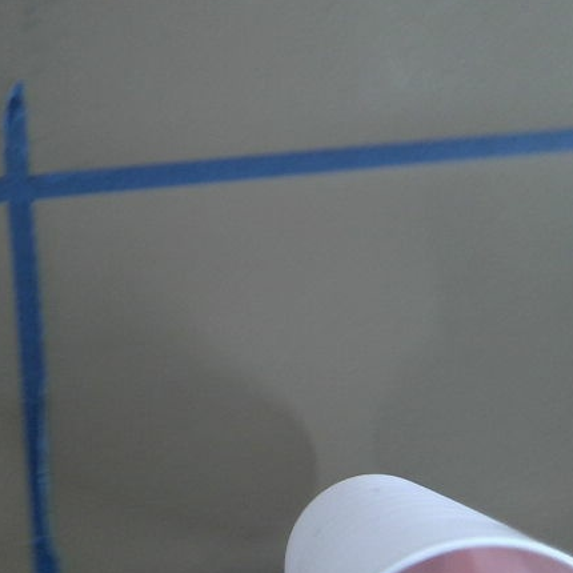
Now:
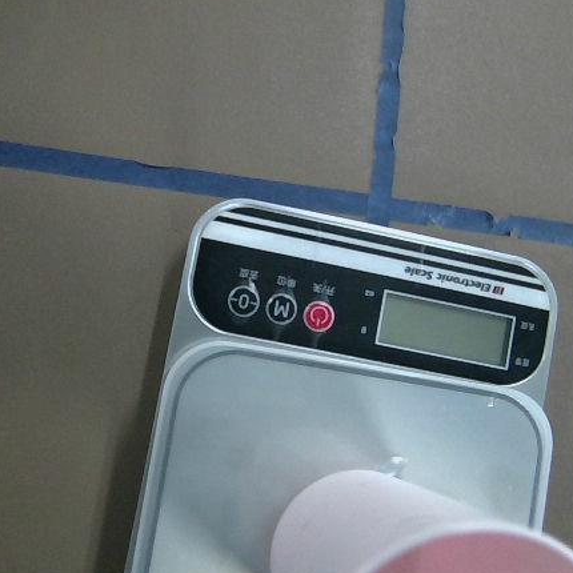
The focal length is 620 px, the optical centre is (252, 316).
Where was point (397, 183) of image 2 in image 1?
out of view
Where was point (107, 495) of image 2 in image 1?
out of view
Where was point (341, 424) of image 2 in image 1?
out of view
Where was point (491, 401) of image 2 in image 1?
out of view
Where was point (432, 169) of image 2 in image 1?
out of view
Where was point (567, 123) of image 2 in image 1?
out of view
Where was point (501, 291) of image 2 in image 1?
out of view
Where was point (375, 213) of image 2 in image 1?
out of view
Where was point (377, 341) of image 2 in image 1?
out of view
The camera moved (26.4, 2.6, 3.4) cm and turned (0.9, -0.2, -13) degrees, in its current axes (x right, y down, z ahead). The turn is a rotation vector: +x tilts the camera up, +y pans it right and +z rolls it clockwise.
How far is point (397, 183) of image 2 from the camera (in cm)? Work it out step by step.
Same point in image 1: out of view, so can't triangulate
Depth by eye ≈ 26.3 cm
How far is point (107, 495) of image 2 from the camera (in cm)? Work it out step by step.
Same point in image 1: out of view, so can't triangulate
Depth by eye ≈ 24.3 cm
